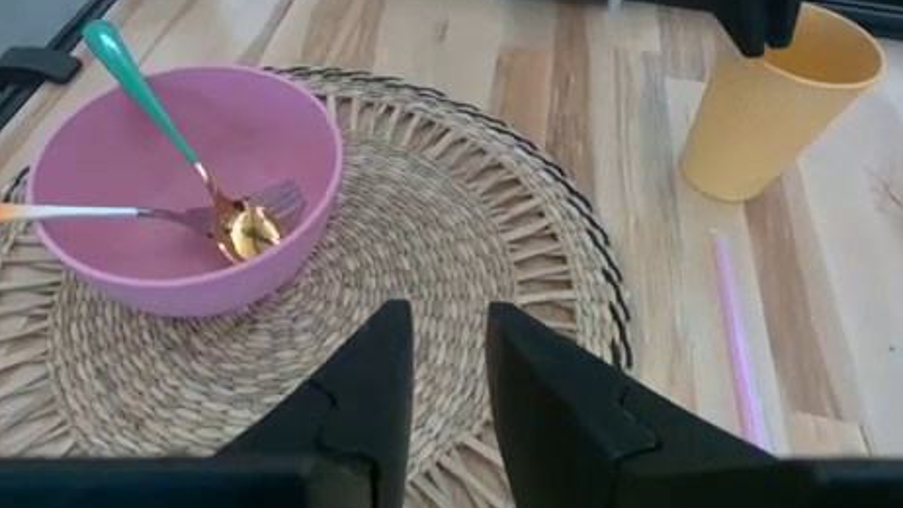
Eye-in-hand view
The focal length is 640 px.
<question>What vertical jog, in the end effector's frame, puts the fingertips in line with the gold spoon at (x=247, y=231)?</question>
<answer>Down by 6.9 centimeters.</answer>
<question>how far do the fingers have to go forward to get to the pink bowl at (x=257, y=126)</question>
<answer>Approx. 25.8 centimeters.</answer>
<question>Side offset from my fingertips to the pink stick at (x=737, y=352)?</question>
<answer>Right by 17.6 centimeters.</answer>
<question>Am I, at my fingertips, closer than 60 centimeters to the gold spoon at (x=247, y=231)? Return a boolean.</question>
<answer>True</answer>
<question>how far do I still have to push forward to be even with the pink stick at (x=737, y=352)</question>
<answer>Approx. 19.6 centimeters.</answer>
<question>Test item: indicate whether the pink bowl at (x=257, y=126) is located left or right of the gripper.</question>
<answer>Left.</answer>
